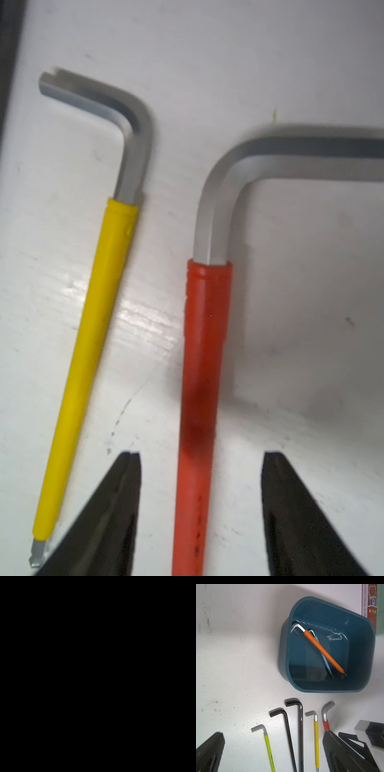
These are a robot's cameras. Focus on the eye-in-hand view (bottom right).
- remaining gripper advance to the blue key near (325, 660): 21 cm
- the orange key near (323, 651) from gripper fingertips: 24 cm
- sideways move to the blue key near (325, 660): 14 cm to the right
